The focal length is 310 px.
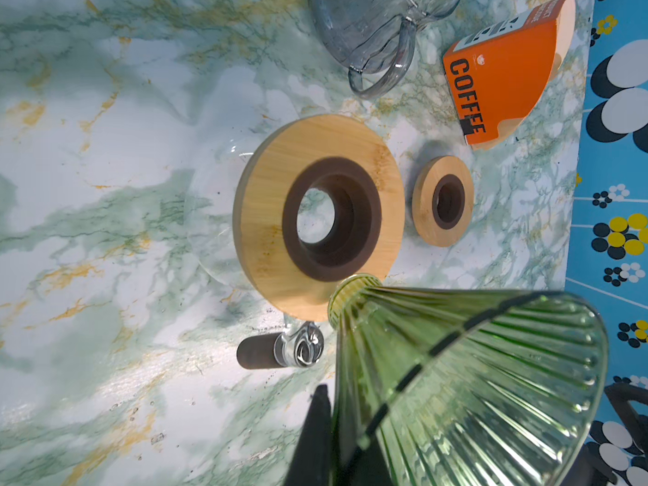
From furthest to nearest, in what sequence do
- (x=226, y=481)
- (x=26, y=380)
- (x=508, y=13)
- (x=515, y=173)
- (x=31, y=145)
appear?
1. (x=515, y=173)
2. (x=508, y=13)
3. (x=226, y=481)
4. (x=26, y=380)
5. (x=31, y=145)

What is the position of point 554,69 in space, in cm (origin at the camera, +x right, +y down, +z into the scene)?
(22.5, -15.9, 28.4)

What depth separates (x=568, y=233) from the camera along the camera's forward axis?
24.10 inches

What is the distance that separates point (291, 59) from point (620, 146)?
689 millimetres

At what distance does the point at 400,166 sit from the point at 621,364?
2.188 ft

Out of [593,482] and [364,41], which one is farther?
[593,482]

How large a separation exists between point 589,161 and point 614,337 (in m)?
0.343

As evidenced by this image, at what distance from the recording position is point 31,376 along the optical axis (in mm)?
206

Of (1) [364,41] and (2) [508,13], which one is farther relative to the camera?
(2) [508,13]

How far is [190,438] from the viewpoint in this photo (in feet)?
0.880

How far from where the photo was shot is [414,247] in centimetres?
37.4

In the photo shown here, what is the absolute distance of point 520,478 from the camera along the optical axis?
4.27 inches

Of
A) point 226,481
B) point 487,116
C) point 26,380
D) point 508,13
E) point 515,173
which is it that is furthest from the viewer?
point 515,173

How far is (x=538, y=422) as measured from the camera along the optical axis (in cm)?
10.7

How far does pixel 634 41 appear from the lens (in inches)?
21.04

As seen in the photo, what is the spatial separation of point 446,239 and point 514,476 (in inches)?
10.97

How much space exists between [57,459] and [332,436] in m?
0.248

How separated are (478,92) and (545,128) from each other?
10.08 inches

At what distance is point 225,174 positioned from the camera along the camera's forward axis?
0.805 ft

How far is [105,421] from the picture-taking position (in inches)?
9.16

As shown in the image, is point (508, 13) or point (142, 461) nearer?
point (142, 461)

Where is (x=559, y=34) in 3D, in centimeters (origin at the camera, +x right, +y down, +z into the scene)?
(24.4, -20.1, 29.8)

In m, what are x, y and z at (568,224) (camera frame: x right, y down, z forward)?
(0.498, -0.035, 0.609)
